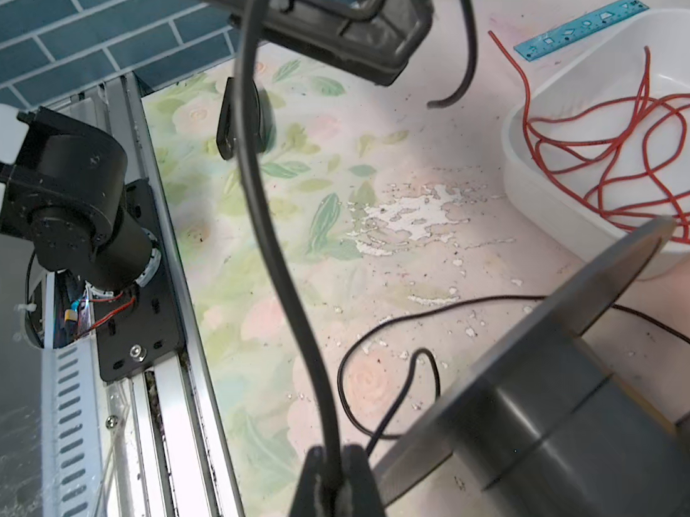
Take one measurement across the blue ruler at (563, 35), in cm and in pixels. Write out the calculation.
True size ~ 16.0 cm
Endpoints: (520, 55), (639, 1)
Size in the image = sqrt((639 - 520)**2 + (55 - 1)**2) = 131 px
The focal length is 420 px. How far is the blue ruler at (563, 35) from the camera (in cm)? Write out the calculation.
Depth = focal length * true size / size in the image = 420 * 16.0 / 131 = 51.3 cm
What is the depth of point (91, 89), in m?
0.581
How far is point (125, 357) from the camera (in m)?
0.353
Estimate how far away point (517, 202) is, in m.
0.360
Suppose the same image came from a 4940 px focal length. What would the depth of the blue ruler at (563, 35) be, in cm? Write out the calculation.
Depth = focal length * true size / size in the image = 4940 * 16.0 / 131 = 603.4 cm
